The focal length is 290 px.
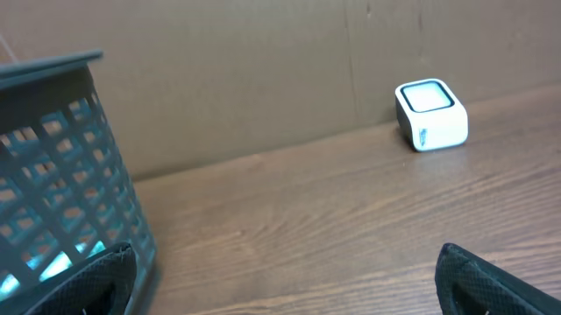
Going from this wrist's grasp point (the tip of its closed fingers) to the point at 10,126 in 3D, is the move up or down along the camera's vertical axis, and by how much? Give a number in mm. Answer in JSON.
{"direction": "up", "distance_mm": 56}

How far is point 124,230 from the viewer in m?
0.313

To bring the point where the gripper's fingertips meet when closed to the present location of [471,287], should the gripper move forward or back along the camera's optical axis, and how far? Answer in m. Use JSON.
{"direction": "back", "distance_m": 0.023}

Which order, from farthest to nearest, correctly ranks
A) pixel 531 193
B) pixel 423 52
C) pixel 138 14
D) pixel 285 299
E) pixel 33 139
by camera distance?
pixel 423 52 → pixel 138 14 → pixel 531 193 → pixel 285 299 → pixel 33 139

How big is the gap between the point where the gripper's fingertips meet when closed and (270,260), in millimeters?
282

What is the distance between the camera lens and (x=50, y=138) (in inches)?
8.93

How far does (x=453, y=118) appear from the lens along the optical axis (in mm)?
465

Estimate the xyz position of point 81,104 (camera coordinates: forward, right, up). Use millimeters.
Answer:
(280, -199, 54)

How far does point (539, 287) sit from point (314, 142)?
44.0 cm

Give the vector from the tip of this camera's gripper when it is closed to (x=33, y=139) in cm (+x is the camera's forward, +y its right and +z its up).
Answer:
(11.7, -18.6, 4.8)

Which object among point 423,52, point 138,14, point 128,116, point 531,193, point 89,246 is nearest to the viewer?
point 89,246

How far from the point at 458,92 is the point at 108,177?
2.200 feet

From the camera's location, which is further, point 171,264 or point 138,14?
point 138,14

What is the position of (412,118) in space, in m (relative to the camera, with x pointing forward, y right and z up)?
(0.481, 0.221, 0.068)

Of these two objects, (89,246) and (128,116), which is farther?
(128,116)

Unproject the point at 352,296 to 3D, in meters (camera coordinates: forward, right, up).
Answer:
(0.291, 0.073, -0.142)

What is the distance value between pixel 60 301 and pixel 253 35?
56.1 centimetres

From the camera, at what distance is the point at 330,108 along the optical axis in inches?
24.60

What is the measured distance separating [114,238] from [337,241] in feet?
0.833

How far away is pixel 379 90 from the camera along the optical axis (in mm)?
609

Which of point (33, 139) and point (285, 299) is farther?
point (285, 299)

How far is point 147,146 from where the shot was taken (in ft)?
2.145

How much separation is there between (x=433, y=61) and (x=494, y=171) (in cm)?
28.3

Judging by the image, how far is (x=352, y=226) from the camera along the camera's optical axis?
0.379 metres

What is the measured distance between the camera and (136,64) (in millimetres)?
572

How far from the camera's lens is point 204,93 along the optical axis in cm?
60.2

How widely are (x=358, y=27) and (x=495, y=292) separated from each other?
57.5cm
